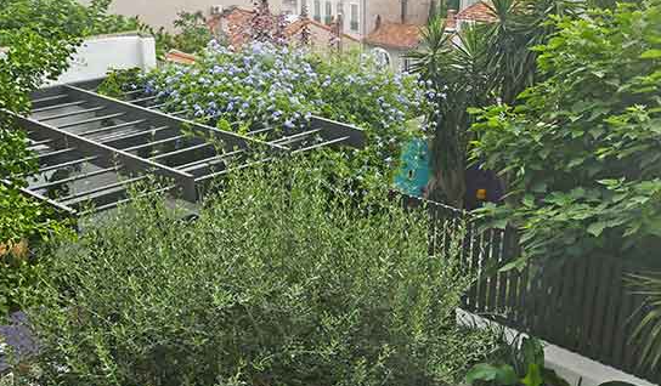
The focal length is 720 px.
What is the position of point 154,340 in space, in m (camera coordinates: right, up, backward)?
(-0.69, -0.58, -2.91)

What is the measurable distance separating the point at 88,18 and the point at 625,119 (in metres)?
8.66

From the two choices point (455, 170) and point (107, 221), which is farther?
point (455, 170)

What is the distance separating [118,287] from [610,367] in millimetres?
3355

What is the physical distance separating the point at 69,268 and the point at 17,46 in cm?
113

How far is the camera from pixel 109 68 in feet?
26.3

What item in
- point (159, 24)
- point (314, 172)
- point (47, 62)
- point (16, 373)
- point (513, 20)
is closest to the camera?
point (16, 373)

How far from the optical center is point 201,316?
298 cm

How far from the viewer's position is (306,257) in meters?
3.19

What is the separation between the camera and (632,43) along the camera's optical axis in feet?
15.5

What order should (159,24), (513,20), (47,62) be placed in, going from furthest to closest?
(159,24)
(513,20)
(47,62)

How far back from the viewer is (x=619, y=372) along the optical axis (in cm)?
478

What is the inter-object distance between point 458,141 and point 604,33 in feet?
12.3

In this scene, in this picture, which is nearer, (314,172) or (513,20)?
(314,172)

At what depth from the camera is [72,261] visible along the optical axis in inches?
137

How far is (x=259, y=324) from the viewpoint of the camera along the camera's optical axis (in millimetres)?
2963

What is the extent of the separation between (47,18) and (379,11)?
24.3 metres

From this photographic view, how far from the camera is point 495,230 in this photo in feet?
17.0

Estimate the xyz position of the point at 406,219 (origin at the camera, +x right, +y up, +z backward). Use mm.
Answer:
(406, -138, -3809)

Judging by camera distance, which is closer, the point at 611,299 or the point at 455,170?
the point at 611,299

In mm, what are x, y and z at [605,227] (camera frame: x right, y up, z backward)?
(1658, -209, -4233)

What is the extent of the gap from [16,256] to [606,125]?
3609 millimetres

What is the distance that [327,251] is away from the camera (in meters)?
3.16
